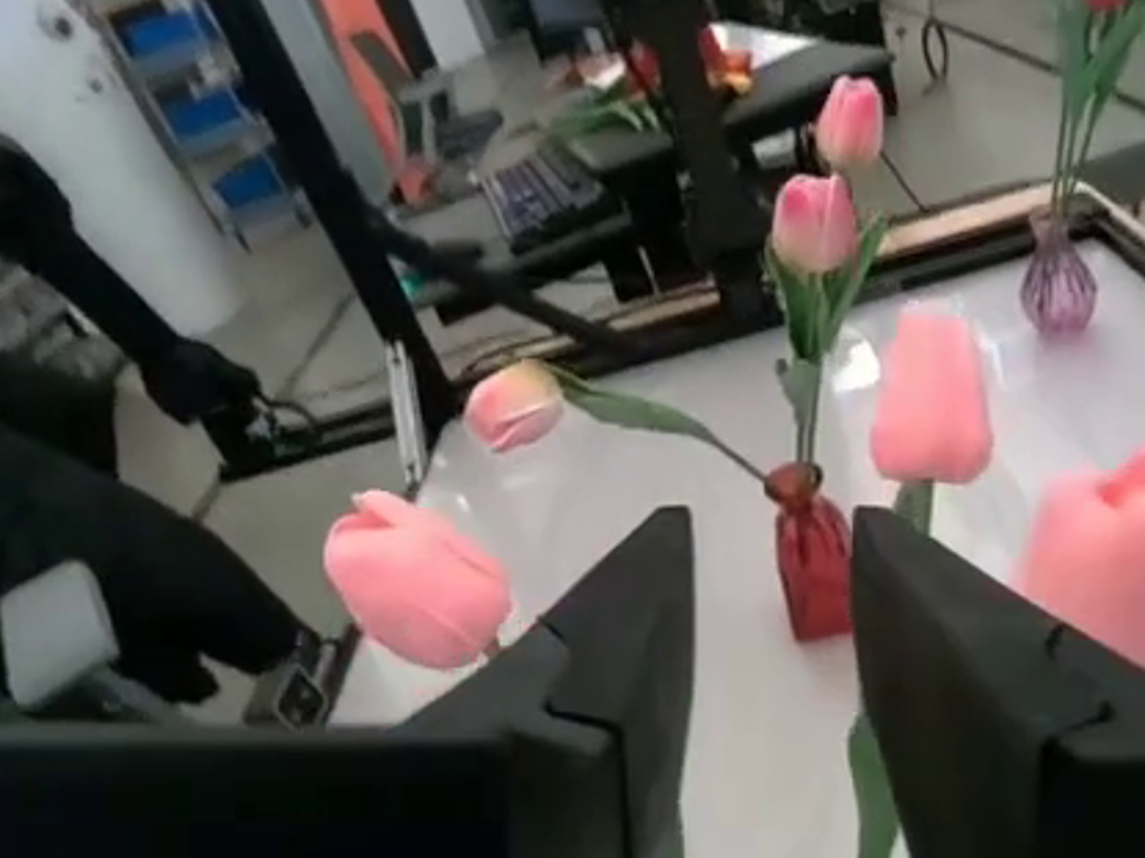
Scanning the photo from its left edge to its right, does the centre come after or before the red vase?
before
Does the red vase fail to be farther from the camera than the flower near (815, 238)?
no
Would the flower near (815, 238) get closer to the centre if the camera's view shifted right?
yes
If the right half of the photo were blacked out, could you still see the red vase?
no
Scanning this photo from bottom to top, which do you reach first, the flower near (815, 238) or the red vase?
the red vase
Hit the flower near (815, 238) from its right side, as seen in the image: would it move toward the picture's middle?
yes
